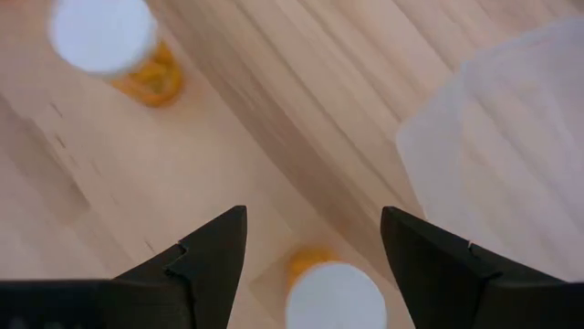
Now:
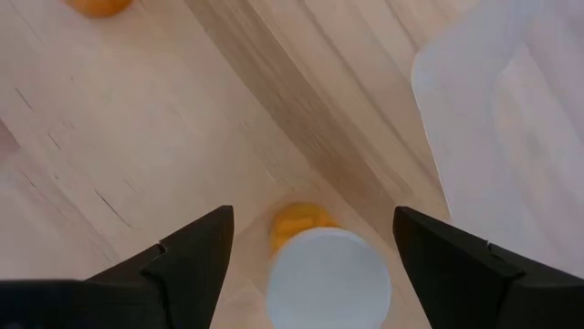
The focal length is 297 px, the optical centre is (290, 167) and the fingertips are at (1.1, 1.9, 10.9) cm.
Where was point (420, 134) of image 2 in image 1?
[406, 185]
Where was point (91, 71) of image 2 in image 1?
[147, 146]
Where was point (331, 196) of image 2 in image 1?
[335, 238]
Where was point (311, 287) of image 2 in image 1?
[320, 309]
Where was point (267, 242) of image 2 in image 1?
[284, 281]
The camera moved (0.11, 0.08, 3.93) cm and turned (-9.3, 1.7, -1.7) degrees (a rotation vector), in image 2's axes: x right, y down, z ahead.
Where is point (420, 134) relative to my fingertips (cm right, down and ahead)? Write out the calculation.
Match in image 1: (406, 185)
Lens distortion: small
Without the rotation = (406, 185) rotated by (9.3, -1.7, 1.7) degrees = (396, 140)
Parallax in x = 396 - 420 = -24 px
Pixels from centre = 396 - 290 = 106 px
Depth = (focal length × move right - pixels from centre × move ahead) / parallax = (297 × 0.11 - 106 × 3.93) / (-24) = (32.67 - 416.58) / (-24) = -383.91 / (-24) = 16.0 cm
Right of the camera = (x - centre x) × depth / focal length = (420 - 290) × 16.0 / 297 = 7.0 cm
Down from the camera = (y - centre y) × depth / focal length = (134 - 167) × 16.0 / 297 = -1.8 cm
From the fingertips = (right, down, depth) - fingertips = (7.0, -1.8, 16.0) - (1.1, 1.9, 10.9) = (5.9, -3.7, 5.1) cm
Between the fingers? no
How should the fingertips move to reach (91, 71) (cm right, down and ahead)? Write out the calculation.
Match in image 1: (147, 146)
Lens distortion: small
Without the rotation = (147, 146) rotated by (9.3, -1.7, 1.7) degrees = (133, 91)
Parallax in x = 133 - 91 = 42 px
Pixels from centre = 133 - 290 = -157 px
Depth = (focal length × move right - pixels from centre × move ahead) / parallax = (297 × 0.11 - (-157) × 3.93) / 42 = (32.67 - (-617.01)) / 42 = 649.68 / 42 = 15.5 cm
Right of the camera = (x - centre x) × depth / focal length = (91 - 290) × 15.5 / 297 = -10.4 cm
Down from the camera = (y - centre y) × depth / focal length = (71 - 167) × 15.5 / 297 = -5.0 cm
From the fingertips = (right, down, depth) - fingertips = (-10.4, -5.0, 15.5) - (1.1, 1.9, 10.9) = (-11.5, -6.9, 4.6) cm
Between the fingers? no
